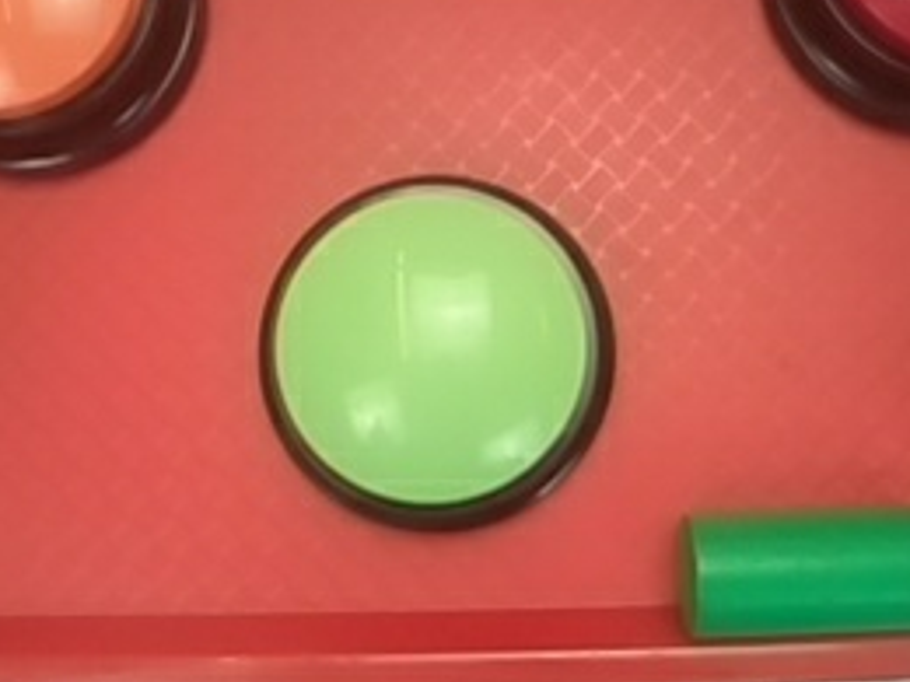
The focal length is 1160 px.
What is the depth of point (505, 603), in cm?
29.1
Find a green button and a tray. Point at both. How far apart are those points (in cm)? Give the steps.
Green button: pixel (435, 354), depth ≈ 26.0 cm
Tray: pixel (162, 606), depth ≈ 29.0 cm
Gap across the image ≈ 9.6 cm
Depth gap = 29.0 - 26.0 = 3.0 cm
Total distance = √(gap across the image² + depth gap²) = √(9.6² + 3.0²) = 10.1 cm
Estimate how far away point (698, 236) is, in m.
0.297
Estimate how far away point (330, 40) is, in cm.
29.9
